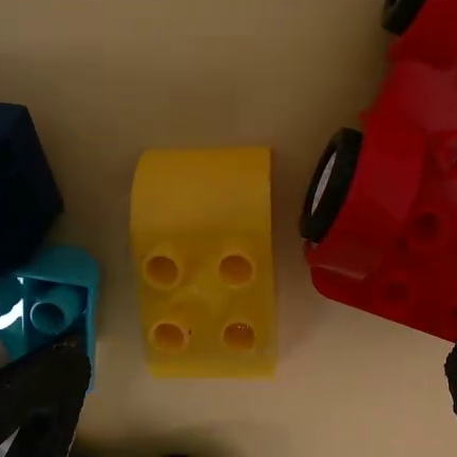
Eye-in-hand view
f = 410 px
Question: Does the yellow curved block at [202, 201] measure less than 0.02 meters from side to side?
Answer: No

Question: How long is the yellow curved block at [202, 201] at its longest point? (in m)
Answer: That's around 0.056 meters.

